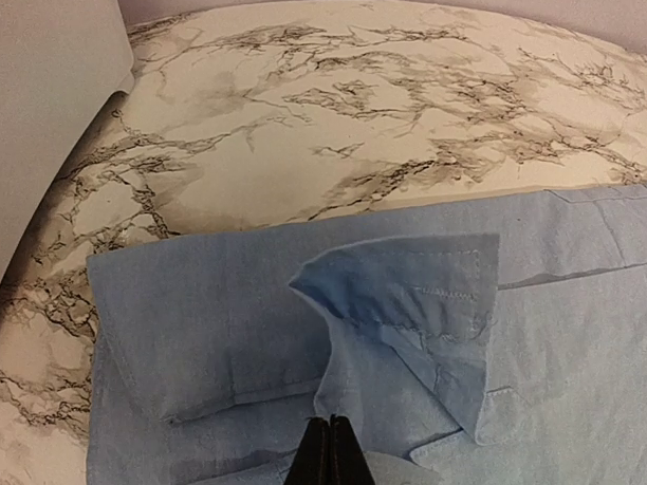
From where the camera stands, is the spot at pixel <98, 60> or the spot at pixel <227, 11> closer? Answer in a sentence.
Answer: Measured from the camera, the closer of the spot at pixel <98, 60> and the spot at pixel <227, 11> is the spot at pixel <98, 60>.
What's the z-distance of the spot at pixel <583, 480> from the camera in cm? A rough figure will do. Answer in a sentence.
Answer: Relative to the camera, the spot at pixel <583, 480> sits at a depth of 14cm.
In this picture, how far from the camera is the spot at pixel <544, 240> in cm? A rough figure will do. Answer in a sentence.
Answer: The spot at pixel <544, 240> lies at roughly 21cm from the camera.
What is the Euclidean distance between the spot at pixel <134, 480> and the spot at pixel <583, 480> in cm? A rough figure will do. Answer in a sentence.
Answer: The vector from the spot at pixel <134, 480> to the spot at pixel <583, 480> has a length of 26cm.
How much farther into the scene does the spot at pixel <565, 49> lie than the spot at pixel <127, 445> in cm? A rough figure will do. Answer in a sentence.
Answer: Compared with the spot at pixel <127, 445>, the spot at pixel <565, 49> is farther from the lens by 15cm.
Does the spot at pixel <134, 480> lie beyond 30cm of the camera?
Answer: No.
